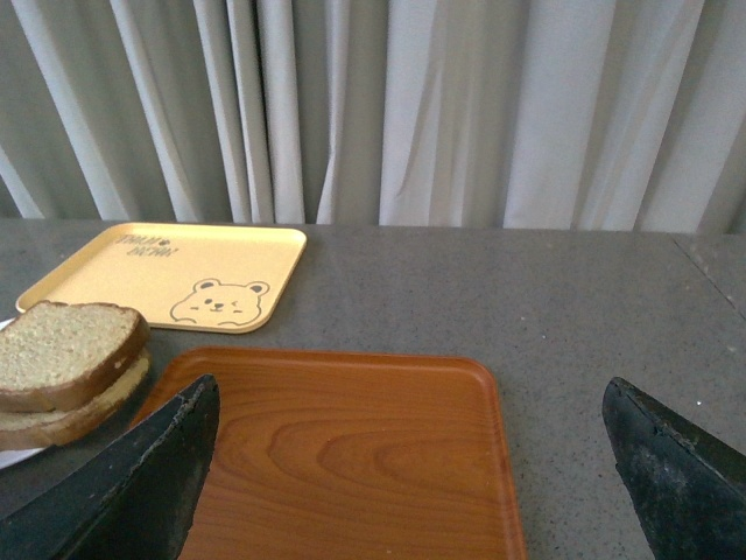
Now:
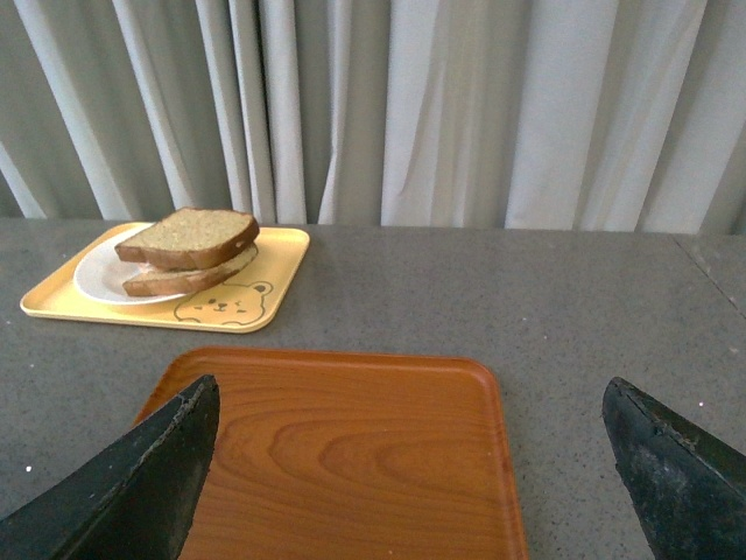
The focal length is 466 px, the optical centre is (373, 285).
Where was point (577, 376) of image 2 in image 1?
[575, 375]
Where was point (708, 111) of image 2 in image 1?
[705, 110]
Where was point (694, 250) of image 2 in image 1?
[692, 249]
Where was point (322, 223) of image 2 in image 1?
[320, 223]
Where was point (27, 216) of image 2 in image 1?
[25, 216]
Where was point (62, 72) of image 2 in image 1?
[60, 73]
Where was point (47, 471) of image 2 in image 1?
[45, 472]
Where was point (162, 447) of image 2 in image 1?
on the gripper
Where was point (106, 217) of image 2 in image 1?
[104, 217]
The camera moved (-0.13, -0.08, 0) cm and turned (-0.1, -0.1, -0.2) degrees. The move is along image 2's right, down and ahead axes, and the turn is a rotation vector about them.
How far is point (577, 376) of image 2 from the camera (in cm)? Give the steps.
In image 1: (575, 375)
Lens distortion: small
With the camera's turn undone = (575, 375) rotated by (0.1, 0.1, 0.2) degrees = (576, 375)
Parallax in x = 576 - 577 = -1 px, too small to triangulate
Depth: about 43.9 cm
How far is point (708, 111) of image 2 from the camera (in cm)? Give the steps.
In image 1: (705, 110)
Lens distortion: small
With the camera's turn undone = (705, 110) rotated by (0.1, 0.1, 0.2) degrees = (707, 110)
Parallax in x = 707 - 708 = -1 px, too small to triangulate
Depth: about 56.4 cm
